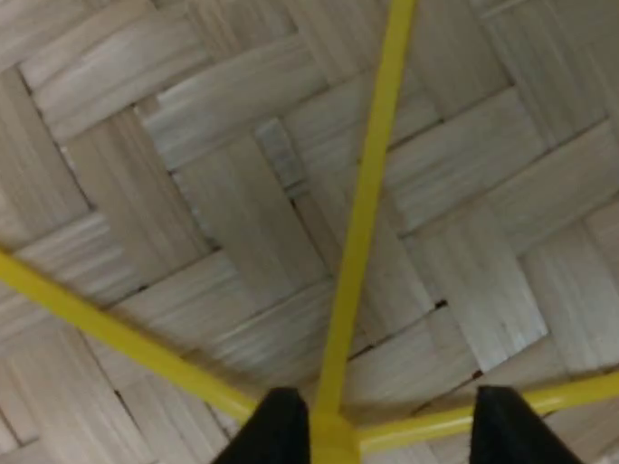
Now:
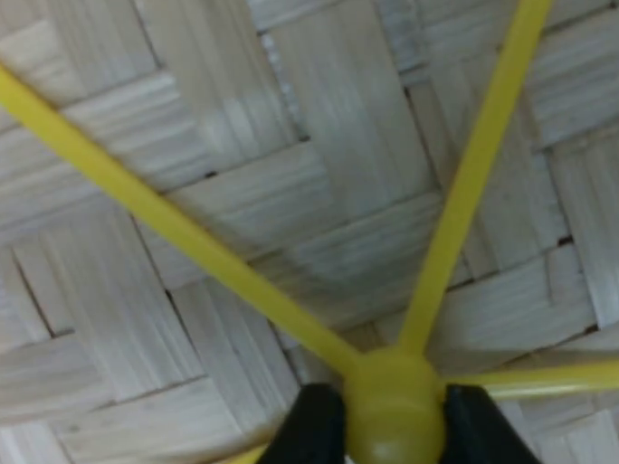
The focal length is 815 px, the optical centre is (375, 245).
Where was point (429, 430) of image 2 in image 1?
moved
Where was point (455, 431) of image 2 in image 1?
on the gripper
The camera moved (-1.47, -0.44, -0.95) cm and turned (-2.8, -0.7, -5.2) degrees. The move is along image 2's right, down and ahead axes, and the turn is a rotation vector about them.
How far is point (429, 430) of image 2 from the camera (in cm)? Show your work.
In image 1: it moved, so can't triangulate
Depth by eye ≈ 10.9 cm
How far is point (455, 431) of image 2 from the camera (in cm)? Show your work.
In image 1: it moves with the camera, so can't triangulate
Depth by eye ≈ 10.3 cm
